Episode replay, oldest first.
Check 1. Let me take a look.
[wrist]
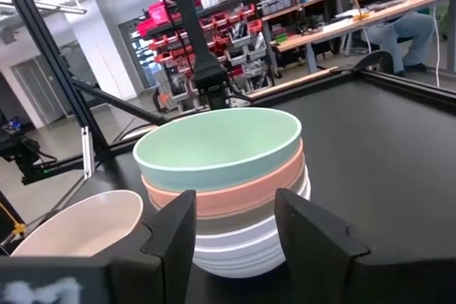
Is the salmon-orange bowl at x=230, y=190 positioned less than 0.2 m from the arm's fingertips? Yep.
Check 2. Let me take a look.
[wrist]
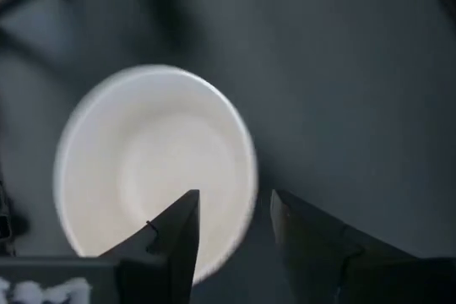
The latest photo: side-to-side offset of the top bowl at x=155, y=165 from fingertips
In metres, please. Left by 0.068 m.
